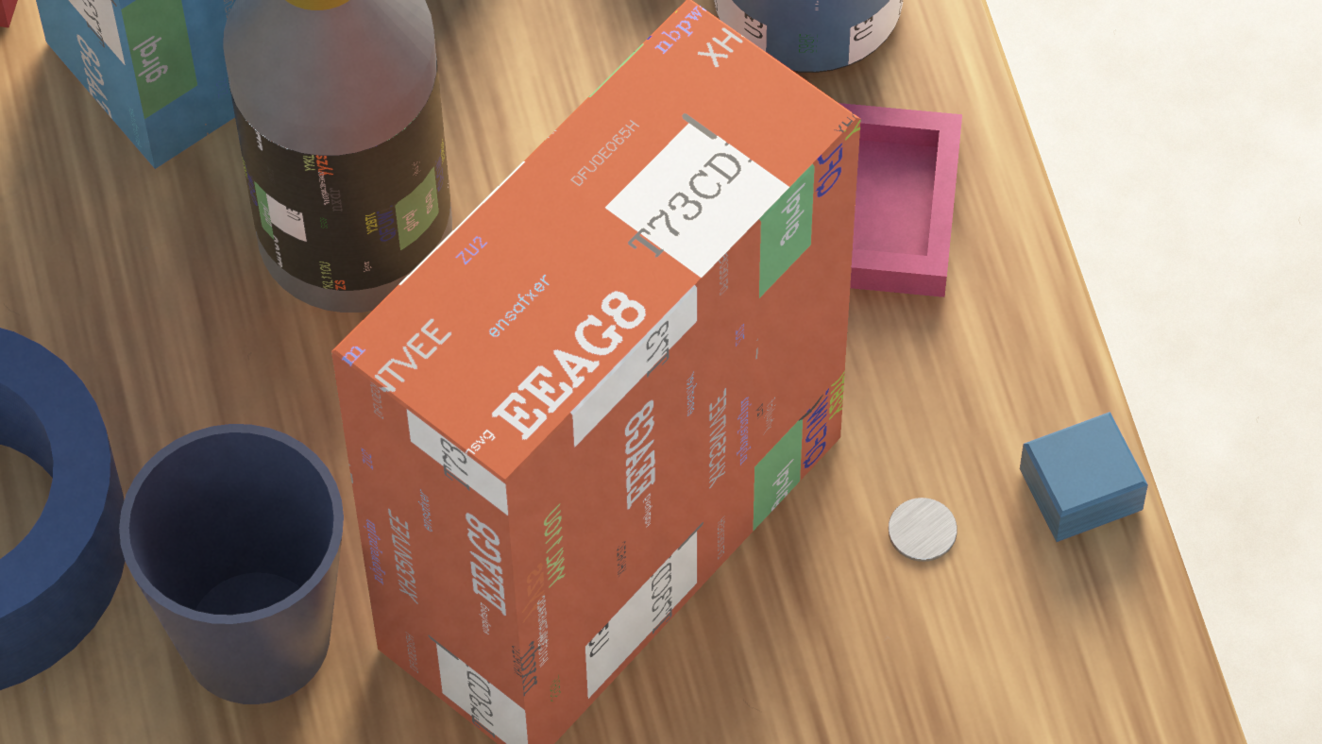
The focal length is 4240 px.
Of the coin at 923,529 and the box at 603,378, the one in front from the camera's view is the box.
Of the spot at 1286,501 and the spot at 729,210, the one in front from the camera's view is the spot at 729,210.
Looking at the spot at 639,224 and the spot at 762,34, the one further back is the spot at 762,34.
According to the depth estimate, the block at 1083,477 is 4.5 feet from the camera.
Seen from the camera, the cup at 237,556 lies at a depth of 4.5 feet.
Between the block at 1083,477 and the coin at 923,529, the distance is 0.2 feet.
